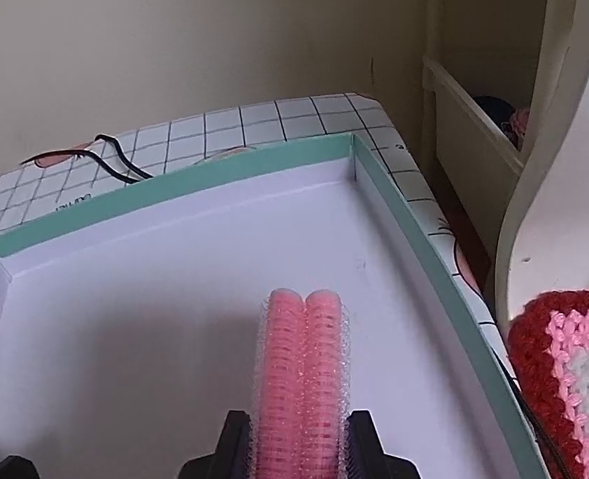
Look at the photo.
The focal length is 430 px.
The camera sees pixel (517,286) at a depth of 7 in.
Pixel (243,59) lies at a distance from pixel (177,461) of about 14 in.
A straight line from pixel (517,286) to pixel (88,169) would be 12 in long.
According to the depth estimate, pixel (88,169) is 12 in from the camera.
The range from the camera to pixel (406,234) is 7 in.
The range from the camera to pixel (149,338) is 7 in.
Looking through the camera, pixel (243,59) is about 15 in away.
